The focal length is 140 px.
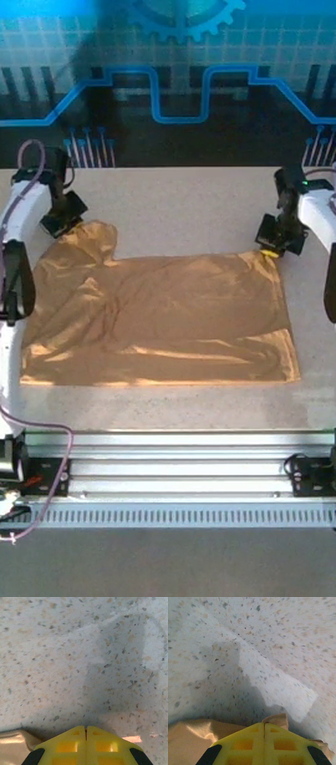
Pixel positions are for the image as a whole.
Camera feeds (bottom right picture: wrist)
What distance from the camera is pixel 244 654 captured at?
12.0 centimetres

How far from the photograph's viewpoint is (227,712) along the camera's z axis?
126mm

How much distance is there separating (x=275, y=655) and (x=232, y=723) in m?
0.075

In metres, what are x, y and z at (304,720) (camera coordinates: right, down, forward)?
(0.057, 0.044, 0.145)

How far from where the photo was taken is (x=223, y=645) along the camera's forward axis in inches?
4.53

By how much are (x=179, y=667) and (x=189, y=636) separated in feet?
0.086

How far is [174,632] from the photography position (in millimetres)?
107

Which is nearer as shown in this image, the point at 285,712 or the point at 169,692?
the point at 169,692

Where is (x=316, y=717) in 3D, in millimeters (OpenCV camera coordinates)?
(73, 42, 148)

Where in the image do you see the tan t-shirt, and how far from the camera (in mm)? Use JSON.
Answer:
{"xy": [277, 719], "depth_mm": 106}

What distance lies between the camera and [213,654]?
0.376 ft

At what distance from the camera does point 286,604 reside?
119 mm

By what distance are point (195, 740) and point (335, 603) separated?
183mm

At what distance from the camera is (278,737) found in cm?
7.1

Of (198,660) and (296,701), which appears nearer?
(198,660)

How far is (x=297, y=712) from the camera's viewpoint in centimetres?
14.1

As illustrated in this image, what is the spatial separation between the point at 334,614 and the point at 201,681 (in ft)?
0.469
